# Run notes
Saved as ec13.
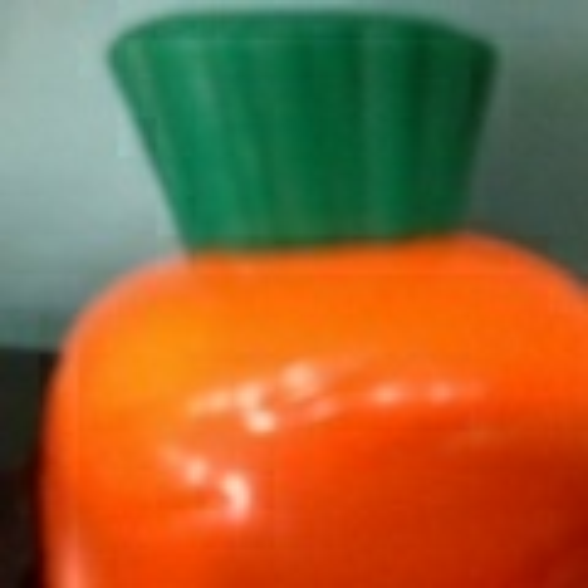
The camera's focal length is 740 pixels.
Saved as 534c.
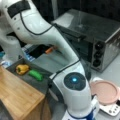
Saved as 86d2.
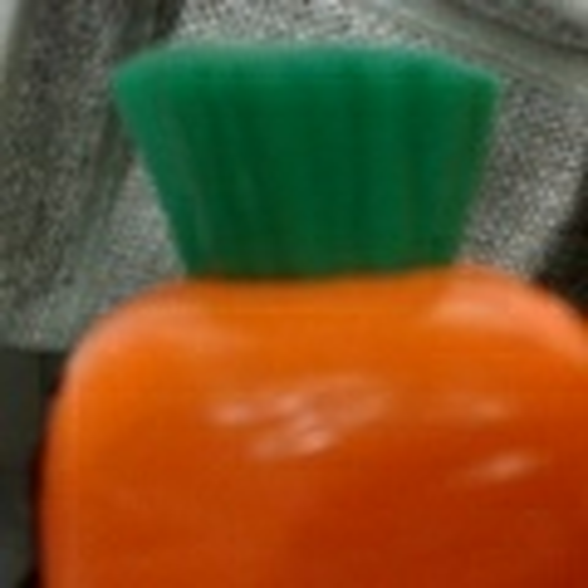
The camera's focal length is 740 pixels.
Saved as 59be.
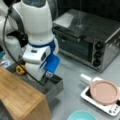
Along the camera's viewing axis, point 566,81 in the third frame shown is 199 mm out.
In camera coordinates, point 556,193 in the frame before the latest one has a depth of 203 mm.
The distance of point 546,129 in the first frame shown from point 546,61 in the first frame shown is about 15 mm.
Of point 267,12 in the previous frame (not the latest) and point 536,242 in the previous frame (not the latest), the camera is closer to point 267,12 in the previous frame (not the latest).
